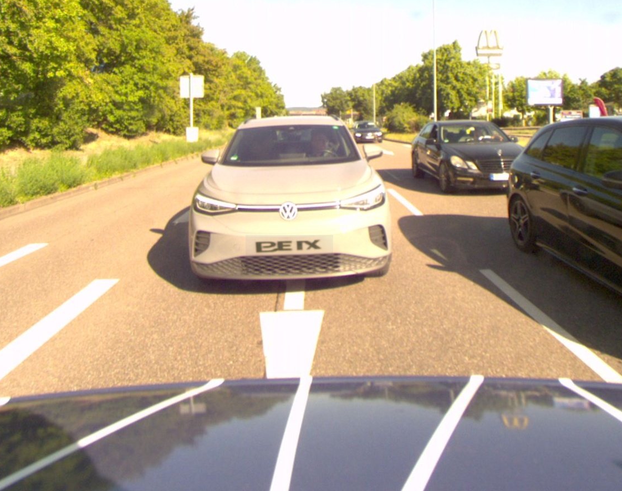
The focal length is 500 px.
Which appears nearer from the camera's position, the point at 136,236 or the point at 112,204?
the point at 136,236

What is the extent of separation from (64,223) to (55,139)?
1245 centimetres

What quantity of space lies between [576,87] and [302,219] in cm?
6925

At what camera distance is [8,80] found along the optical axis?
16.0 m

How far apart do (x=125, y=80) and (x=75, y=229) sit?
2128 centimetres

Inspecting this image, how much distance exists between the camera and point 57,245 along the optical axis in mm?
7553

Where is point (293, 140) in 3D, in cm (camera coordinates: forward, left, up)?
(569, 21, 120)

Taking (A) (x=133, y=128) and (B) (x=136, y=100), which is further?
(A) (x=133, y=128)

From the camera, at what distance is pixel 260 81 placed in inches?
2861

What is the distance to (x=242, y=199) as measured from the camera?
4600mm

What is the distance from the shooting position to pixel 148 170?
55.5 feet

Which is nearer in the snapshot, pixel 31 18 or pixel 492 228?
pixel 492 228

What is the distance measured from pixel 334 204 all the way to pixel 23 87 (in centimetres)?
1644

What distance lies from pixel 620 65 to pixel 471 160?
66.8 meters

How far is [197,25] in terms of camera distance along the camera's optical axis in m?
40.8

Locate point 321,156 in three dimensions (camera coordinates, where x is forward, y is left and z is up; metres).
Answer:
(5.45, -0.10, 0.98)

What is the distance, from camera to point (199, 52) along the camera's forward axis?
43.8m

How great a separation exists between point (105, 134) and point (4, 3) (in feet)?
52.9

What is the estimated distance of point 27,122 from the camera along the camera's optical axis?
17.6 m

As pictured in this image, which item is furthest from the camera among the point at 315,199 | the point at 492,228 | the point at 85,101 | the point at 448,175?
the point at 85,101

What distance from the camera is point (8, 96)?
625 inches

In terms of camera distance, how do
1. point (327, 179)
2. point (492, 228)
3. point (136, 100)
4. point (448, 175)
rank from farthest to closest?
point (136, 100), point (448, 175), point (492, 228), point (327, 179)

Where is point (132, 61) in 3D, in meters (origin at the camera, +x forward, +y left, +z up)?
(27.39, 10.35, 10.46)
